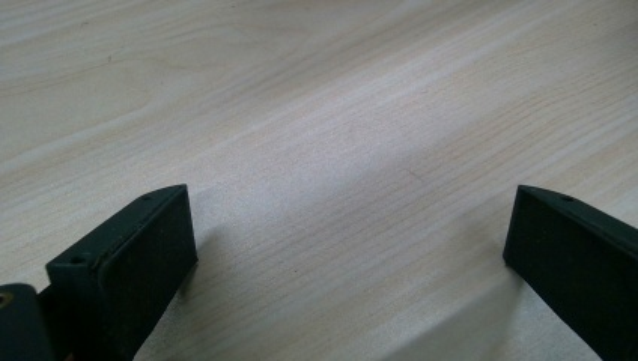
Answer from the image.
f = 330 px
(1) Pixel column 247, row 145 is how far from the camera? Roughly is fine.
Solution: 115 mm
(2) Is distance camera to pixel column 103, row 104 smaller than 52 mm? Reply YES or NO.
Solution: NO
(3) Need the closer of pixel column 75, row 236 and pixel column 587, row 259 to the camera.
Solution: Pixel column 587, row 259
